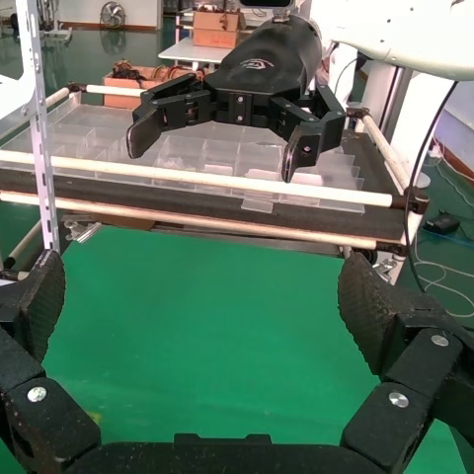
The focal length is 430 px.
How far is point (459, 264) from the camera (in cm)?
232.1
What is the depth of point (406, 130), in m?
1.838
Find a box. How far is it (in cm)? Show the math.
Position in the image: (218, 27)
Edge pixels: (193, 29), (240, 30)
Span in pixels = √((240 - 193)² + (30 - 29)²) = 47 px
Actual span ≈ 44.8 cm
Distance = focal length × actual span / span in pixels = 430 × 44.8 / 47 = 409.9 cm
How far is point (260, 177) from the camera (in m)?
1.139
